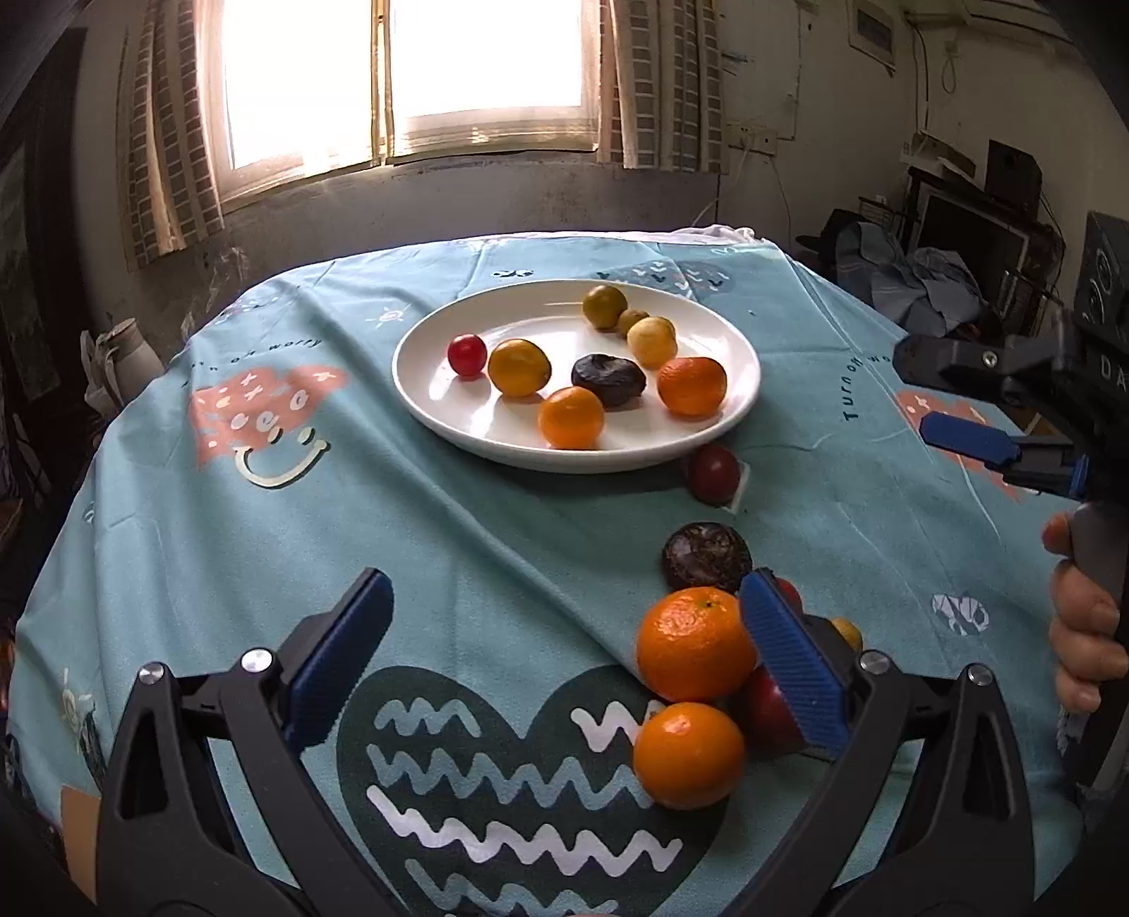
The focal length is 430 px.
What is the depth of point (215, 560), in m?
0.176
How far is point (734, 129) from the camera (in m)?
0.930
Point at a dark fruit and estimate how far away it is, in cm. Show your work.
Location: (609, 379)
Opposite edges: (581, 357), (638, 398)
Size in the image = √((638 − 581)² + (398 − 357)²) = 70 px
Physical size ≈ 4.5 cm
Depth = focal length × physical size ÷ size in the image = 430 × 4.5 ÷ 70 = 27.6 cm
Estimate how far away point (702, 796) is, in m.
0.093
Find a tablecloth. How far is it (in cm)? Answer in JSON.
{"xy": [494, 537], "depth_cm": 20.2}
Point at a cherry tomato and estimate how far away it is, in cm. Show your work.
Location: (466, 355)
Opposite edges: (467, 334), (467, 381)
Size in the image = 381 − 334 = 47 px
Physical size ≈ 3.3 cm
Depth = focal length × physical size ÷ size in the image = 430 × 3.3 ÷ 47 = 30.2 cm
